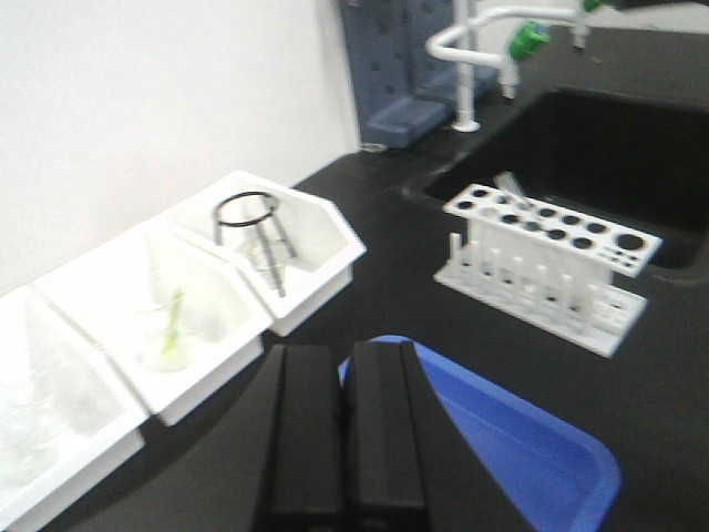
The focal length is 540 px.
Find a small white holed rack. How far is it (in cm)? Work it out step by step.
Pixel: (535, 259)
Edges: (523, 319), (560, 208)
Span in pixels = √((560 - 523)² + (319 - 208)²) = 117 px
Physical span ≈ 13.6 cm
Distance = focal length · physical span / span in pixels = 540 · 13.6 / 117 = 62.8 cm
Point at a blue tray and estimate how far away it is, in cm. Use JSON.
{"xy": [559, 476], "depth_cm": 47.5}
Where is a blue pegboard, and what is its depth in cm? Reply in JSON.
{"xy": [404, 88], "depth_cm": 107.4}
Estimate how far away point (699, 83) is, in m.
1.062
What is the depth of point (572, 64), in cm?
121.4
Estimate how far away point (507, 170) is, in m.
1.079
